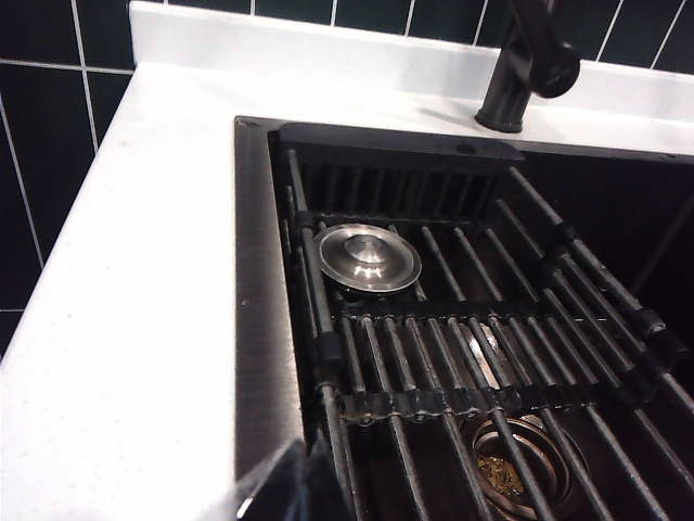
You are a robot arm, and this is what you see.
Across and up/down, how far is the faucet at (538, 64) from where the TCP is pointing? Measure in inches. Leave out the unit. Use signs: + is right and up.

6.0, 1.0

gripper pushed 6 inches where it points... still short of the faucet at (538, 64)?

yes

